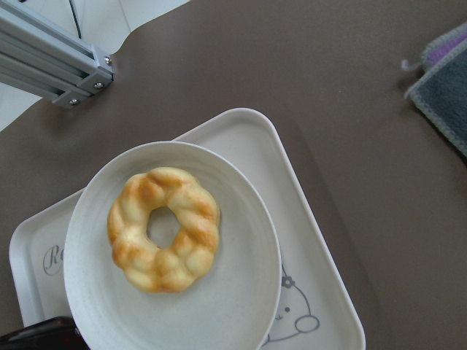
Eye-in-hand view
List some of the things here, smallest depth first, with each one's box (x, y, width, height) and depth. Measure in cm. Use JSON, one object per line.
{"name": "gray cloth", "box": [408, 24, 59, 133], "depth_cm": 22.8}
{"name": "white rectangular tray", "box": [9, 109, 357, 241], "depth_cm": 24.5}
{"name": "braided ring bread", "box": [107, 167, 113, 125], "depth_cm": 25.8}
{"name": "white plate", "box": [64, 141, 217, 209], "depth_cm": 26.5}
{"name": "aluminum profile frame", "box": [0, 0, 114, 108], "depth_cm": 28.6}

